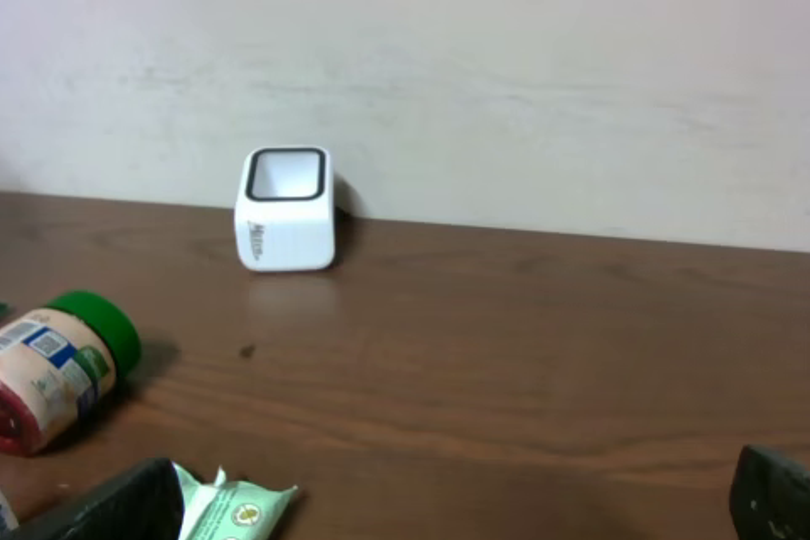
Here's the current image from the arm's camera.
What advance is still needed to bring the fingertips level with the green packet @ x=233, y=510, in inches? 4.7
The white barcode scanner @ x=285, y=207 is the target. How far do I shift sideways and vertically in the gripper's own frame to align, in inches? left by 5.8 and down by 2.2
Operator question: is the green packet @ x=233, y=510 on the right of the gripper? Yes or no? no
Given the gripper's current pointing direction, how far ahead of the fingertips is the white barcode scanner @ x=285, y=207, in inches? 16.0
